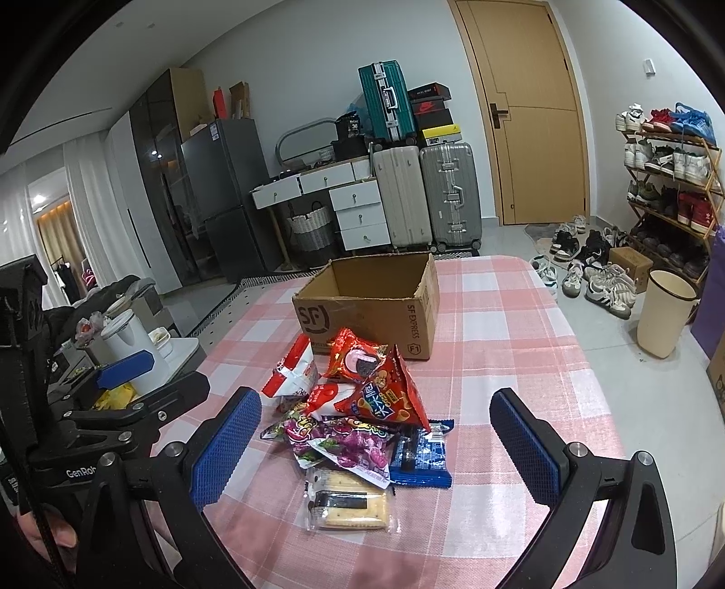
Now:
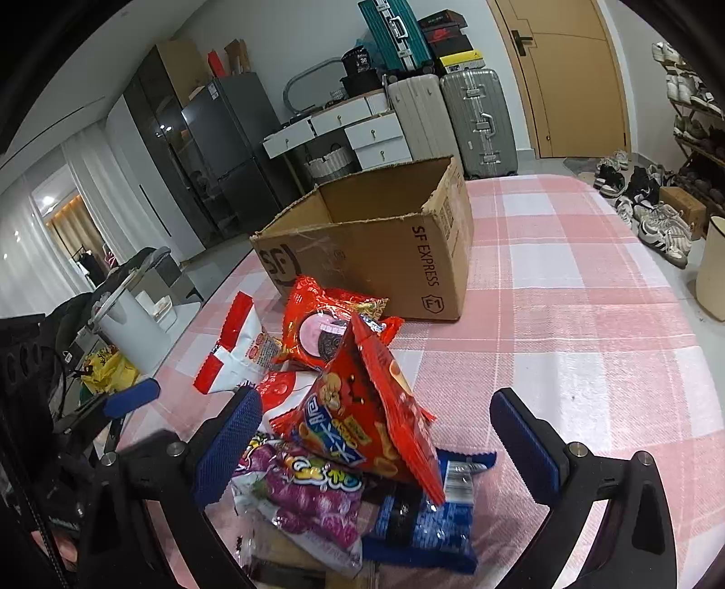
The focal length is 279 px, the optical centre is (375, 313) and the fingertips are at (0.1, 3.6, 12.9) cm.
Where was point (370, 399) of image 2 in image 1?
[400, 381]
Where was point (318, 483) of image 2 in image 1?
[367, 430]
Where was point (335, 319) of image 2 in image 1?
[366, 353]
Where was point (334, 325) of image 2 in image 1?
[365, 356]
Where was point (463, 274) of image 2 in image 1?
[432, 332]
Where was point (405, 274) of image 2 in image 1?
[399, 331]
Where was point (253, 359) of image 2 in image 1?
[307, 376]
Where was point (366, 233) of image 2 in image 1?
[379, 305]
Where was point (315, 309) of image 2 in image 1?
[354, 346]
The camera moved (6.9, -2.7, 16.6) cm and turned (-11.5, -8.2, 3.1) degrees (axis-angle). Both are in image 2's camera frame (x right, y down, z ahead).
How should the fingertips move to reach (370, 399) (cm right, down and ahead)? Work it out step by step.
In image 1: (400, 381)
Lens distortion: small
With the camera's turn undone = (400, 381) rotated by (11.5, 8.2, -3.1) degrees = (442, 322)
Shift in y = 322 - 399 = -77 px
Pixels from centre = 322 - 313 = 9 px
Depth = (focal length * move down - pixels from centre * move ahead) / shift = (279 * (-2.7) - 9 * 16.6) / (-77) = (-753.3 - 149.4) / (-77) = -902.7 / (-77) = 11.7 cm
Right of the camera = (x - centre x) * depth / focal length = (370 - 375) * 11.7 / 279 = -0.2 cm
Down from the camera = (y - centre y) * depth / focal length = (399 - 313) * 11.7 / 279 = 3.6 cm
Offset = (right, down, depth) - fingertips = (-0.2, 3.6, 11.7) - (0.1, 3.6, 12.9) = (-0.3, 0.0, -1.2) cm
Between the fingers? yes
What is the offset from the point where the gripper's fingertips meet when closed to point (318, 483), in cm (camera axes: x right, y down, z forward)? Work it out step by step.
In image 1: (367, 430)
Lens distortion: too large to triangulate
Depth by eye ≈ 13.4 cm
Right of the camera ≈ -3.2 cm
Down from the camera ≈ 9.6 cm
Offset = (right, down, depth) - fingertips = (-3.2, 9.6, 13.4) - (0.1, 3.6, 12.9) = (-3.3, 6.0, 0.5) cm
Between the fingers? no
